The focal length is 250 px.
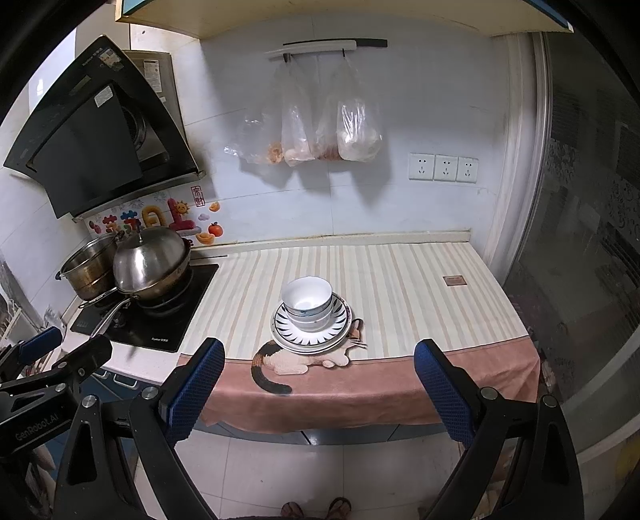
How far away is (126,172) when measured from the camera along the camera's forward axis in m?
0.49

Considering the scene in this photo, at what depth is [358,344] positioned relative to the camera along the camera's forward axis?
0.58 metres

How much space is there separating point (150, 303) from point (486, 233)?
123.4 cm

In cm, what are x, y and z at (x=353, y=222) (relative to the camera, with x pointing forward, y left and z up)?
(85.6, -11.8, 17.1)

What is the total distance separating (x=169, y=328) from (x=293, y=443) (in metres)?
0.76

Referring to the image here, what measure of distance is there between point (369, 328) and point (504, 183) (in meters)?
0.64

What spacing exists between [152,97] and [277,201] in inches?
21.11

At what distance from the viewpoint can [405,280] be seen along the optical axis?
2.422 feet

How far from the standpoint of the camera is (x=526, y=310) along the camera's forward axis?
0.66 metres

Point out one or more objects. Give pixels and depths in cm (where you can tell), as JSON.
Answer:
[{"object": "lidded wok", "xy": [150, 260], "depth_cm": 60.7}, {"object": "glass door", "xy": [580, 240]}, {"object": "hob", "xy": [148, 316], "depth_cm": 69.3}, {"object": "striped cloth", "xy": [400, 288], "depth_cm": 71.0}, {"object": "steel pot", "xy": [86, 268]}]

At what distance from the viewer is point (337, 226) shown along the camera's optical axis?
87.1 cm

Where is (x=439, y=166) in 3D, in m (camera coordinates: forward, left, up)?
(0.698, -0.395, 0.346)

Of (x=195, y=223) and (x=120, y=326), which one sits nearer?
(x=120, y=326)

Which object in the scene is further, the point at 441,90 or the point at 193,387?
the point at 441,90

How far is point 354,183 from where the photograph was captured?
0.76 m

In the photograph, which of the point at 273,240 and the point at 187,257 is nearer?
the point at 187,257

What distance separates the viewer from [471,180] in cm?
71.6

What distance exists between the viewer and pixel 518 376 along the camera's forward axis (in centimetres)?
45.0
